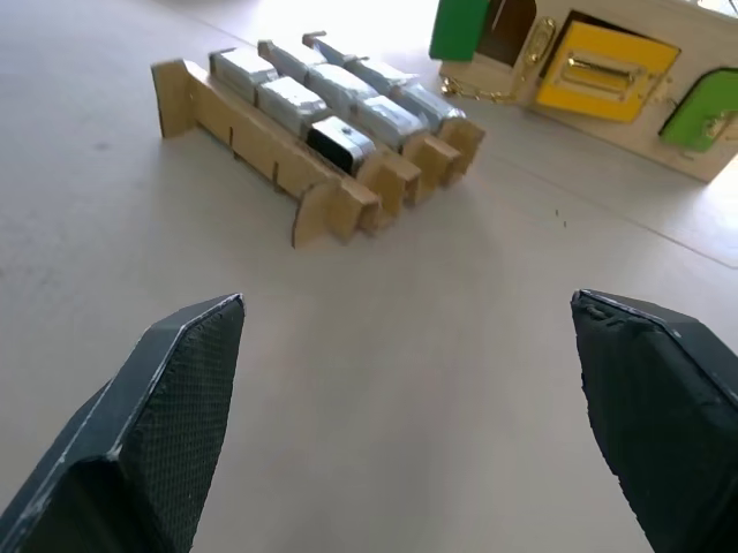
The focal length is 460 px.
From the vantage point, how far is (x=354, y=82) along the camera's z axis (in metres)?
0.318

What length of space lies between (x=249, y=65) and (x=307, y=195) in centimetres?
12.1

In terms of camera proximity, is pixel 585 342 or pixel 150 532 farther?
pixel 585 342

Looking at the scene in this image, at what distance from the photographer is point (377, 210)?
0.279 metres

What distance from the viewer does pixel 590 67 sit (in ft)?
1.298

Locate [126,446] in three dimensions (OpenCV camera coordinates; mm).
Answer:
(-29, 21, 55)

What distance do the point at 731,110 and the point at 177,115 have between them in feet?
1.493

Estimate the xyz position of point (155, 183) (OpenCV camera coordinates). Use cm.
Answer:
(-13.6, -6.1, 29.5)

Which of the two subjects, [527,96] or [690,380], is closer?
[690,380]

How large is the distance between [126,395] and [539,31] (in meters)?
0.455

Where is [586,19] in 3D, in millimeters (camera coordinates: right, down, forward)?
(193, -223, 386)

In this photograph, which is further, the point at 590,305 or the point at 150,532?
the point at 590,305

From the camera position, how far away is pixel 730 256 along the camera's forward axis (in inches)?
14.65

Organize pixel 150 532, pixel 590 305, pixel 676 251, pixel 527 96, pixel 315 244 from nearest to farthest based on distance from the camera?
1. pixel 150 532
2. pixel 590 305
3. pixel 315 244
4. pixel 676 251
5. pixel 527 96

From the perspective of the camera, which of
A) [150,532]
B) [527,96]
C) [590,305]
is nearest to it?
[150,532]

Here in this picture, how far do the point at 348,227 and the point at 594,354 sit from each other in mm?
204

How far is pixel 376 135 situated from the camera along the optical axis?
304 millimetres

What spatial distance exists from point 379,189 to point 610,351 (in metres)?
0.228

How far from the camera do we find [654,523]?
0.228 ft

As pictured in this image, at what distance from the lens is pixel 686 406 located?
2.46 inches

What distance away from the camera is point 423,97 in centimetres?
32.2

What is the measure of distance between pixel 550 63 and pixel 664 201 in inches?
6.47

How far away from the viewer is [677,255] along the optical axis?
1.178 feet
